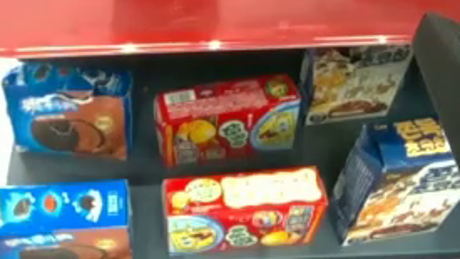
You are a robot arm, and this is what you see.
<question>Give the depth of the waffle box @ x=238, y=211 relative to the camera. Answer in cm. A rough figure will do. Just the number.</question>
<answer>48</answer>
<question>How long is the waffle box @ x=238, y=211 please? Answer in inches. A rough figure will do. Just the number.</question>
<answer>6</answer>
